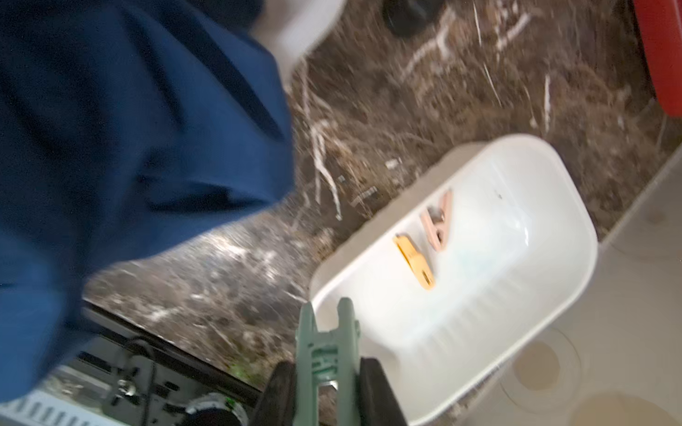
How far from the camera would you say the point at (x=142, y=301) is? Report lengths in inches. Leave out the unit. 10.9
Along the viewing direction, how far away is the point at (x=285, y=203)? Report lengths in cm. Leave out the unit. 27.9
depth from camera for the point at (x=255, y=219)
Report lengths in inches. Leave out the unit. 10.9
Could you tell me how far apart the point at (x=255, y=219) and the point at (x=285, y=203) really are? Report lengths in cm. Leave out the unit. 3.1
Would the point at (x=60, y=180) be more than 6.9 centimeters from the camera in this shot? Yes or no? yes
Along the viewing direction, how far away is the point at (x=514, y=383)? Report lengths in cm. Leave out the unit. 43.1
